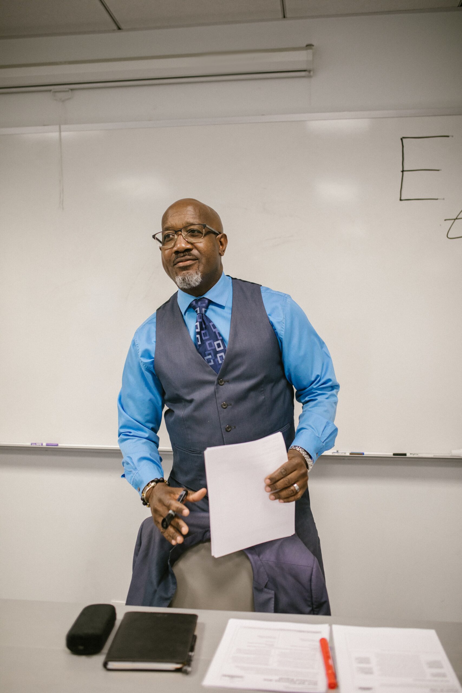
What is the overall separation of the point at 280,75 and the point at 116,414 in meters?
1.68

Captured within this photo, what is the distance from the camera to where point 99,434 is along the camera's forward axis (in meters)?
2.18

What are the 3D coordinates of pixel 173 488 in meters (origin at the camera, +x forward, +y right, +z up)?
(1.21, -0.15, -0.37)

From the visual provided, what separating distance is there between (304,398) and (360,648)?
0.80 metres

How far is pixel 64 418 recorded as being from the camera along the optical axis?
7.23ft

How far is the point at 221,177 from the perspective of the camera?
210 cm

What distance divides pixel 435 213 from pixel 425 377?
0.70 m

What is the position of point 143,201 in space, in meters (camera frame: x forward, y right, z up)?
(2.14, -0.40, 0.66)

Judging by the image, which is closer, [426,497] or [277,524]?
[277,524]

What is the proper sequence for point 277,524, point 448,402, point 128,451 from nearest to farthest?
point 277,524
point 128,451
point 448,402

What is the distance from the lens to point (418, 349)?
6.61ft

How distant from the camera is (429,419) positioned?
201 centimetres

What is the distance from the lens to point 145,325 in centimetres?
160

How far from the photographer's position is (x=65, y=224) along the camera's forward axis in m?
2.20

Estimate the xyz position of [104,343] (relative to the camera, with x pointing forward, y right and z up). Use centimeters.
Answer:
(218, -59, 1)

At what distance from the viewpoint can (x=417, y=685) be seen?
2.42ft

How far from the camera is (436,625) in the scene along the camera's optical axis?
906 millimetres

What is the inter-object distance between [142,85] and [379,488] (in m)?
2.10

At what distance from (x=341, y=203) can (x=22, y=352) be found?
162 centimetres

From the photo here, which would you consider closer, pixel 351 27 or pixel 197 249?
pixel 197 249

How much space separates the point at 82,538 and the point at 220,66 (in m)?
2.26

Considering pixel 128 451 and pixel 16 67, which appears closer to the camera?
pixel 128 451

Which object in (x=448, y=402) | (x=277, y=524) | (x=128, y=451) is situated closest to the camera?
(x=277, y=524)
